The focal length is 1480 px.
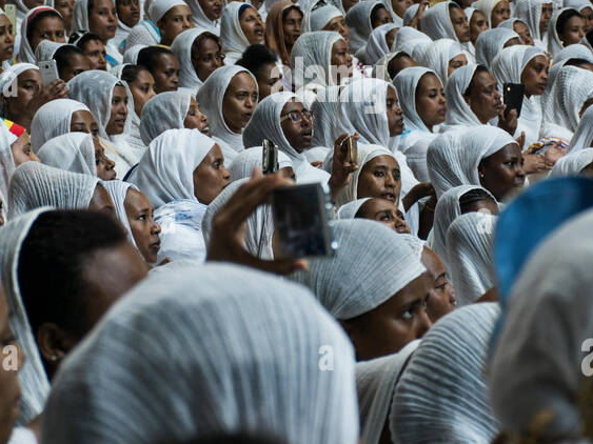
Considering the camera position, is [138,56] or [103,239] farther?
[138,56]

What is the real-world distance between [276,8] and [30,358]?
671 cm

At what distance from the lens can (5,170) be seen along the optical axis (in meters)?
5.17

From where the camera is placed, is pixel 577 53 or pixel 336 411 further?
pixel 577 53

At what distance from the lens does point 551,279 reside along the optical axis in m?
1.10

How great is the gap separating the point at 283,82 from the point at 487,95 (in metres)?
1.29

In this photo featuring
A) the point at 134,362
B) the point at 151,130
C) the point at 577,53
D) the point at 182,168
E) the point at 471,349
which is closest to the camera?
the point at 134,362

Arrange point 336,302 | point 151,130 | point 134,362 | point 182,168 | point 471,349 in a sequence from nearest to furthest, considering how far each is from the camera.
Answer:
1. point 134,362
2. point 471,349
3. point 336,302
4. point 182,168
5. point 151,130

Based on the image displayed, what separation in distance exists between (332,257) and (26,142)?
9.02 ft

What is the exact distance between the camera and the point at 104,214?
2532mm

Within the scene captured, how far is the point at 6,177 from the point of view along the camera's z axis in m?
5.15

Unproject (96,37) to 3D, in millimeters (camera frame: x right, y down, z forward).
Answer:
(-1087, -1003, 8026)

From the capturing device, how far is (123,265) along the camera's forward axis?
2.40m

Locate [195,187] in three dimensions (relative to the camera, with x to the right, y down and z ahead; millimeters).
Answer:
(-366, -125, 5382)

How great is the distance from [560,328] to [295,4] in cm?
885

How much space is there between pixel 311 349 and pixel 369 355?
70.7 inches

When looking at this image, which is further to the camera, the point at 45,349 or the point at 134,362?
the point at 45,349

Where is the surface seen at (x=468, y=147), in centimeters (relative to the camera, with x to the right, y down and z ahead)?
(66, -28, 565)

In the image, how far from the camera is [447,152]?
569 centimetres

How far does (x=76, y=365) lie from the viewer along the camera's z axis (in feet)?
4.08

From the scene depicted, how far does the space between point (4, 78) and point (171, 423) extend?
549cm

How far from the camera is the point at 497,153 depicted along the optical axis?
5.58m

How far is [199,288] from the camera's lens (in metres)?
1.23
